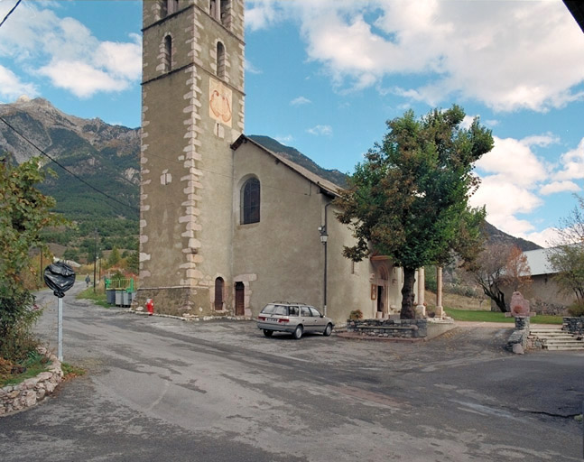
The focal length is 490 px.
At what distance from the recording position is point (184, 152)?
26609mm

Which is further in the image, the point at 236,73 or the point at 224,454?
the point at 236,73

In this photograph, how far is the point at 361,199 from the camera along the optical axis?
21219mm

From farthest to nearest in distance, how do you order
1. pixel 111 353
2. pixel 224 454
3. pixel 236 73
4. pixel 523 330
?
pixel 236 73 > pixel 523 330 > pixel 111 353 > pixel 224 454

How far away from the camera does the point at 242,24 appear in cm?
3134

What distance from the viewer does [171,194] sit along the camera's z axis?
27.0m

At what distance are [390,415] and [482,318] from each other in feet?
101

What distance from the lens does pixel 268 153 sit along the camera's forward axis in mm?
27188

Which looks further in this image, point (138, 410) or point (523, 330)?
point (523, 330)

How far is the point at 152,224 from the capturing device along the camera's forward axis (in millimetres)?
27688

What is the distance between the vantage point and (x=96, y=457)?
6.11m

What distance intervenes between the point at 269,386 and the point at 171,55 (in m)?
23.3

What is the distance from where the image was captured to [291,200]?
85.5 ft

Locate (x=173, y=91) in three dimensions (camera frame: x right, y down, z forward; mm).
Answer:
(-6662, -7857, 27469)

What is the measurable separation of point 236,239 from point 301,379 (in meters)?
17.4

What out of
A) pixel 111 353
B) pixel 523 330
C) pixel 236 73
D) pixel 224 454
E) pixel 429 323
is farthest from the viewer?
pixel 236 73

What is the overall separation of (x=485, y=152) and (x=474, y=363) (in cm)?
1038

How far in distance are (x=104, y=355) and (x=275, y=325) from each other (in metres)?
7.53

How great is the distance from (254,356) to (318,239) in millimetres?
11062

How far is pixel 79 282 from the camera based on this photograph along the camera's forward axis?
71.1m

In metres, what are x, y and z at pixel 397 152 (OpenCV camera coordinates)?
(4.54, -3.36, 20.97)

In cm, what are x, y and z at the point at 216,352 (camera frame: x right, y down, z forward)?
(-232, 372, 1495)

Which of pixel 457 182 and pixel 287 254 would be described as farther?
pixel 287 254
